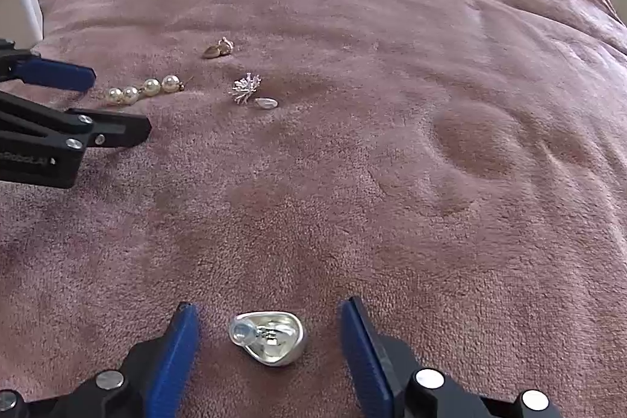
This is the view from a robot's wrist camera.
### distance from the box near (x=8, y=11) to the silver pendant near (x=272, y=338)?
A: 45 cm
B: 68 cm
A

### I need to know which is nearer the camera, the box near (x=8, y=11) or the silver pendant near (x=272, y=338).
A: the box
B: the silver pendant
B

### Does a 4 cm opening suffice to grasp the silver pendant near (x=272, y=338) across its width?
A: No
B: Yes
B

